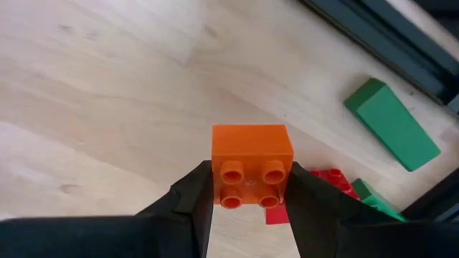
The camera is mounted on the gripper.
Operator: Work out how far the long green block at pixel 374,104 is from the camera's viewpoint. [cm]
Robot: About 14.2 centimeters
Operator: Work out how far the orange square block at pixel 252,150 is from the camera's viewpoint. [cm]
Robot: About 9.0 centimeters
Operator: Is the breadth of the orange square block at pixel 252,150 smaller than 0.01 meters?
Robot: No
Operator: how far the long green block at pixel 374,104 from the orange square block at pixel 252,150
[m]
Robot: About 0.098 meters
